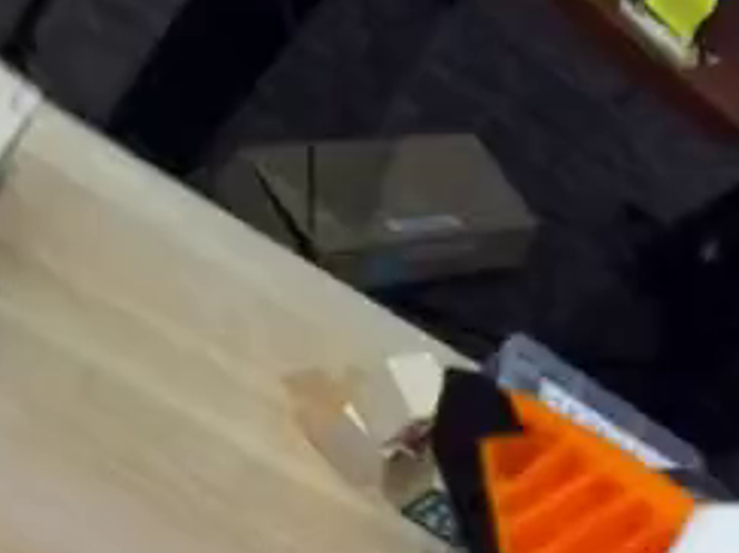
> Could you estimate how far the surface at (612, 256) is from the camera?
9 ft
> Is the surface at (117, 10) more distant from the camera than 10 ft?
Nope
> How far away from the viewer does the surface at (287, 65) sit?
8 ft
